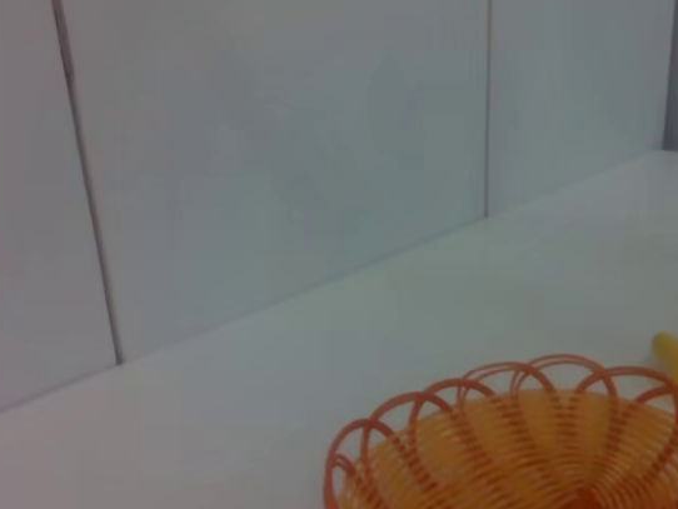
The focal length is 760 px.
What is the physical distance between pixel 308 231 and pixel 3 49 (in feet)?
0.798

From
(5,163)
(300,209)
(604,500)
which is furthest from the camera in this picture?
(300,209)

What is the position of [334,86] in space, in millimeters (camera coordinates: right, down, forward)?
(-3, -118, 541)

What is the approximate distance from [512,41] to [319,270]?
27.9 centimetres

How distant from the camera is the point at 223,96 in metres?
0.476

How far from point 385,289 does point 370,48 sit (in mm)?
176

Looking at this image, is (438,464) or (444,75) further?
(444,75)

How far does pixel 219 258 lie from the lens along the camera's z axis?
50.6 centimetres

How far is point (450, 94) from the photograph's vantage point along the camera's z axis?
2.086 ft

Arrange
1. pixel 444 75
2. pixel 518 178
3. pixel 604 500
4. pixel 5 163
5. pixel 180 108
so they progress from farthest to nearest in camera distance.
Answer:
pixel 518 178 > pixel 444 75 > pixel 180 108 > pixel 5 163 > pixel 604 500

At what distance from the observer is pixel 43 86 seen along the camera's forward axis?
39.8 cm

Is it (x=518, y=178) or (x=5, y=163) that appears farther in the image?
(x=518, y=178)

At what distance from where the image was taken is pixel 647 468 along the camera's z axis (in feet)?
1.044

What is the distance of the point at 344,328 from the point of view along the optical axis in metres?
0.510

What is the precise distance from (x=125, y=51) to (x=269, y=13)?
0.342 feet

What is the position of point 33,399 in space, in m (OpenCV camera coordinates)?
(-0.176, 0.084, 0.439)

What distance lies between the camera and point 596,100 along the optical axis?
808 mm

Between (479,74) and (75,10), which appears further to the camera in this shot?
(479,74)

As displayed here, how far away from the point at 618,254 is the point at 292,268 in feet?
0.871

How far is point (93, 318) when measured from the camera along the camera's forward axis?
45.1 centimetres

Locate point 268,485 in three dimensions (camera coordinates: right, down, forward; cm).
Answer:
(-3.3, 10.9, 35.6)

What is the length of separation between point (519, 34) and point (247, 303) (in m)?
0.354

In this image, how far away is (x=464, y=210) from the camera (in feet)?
2.271
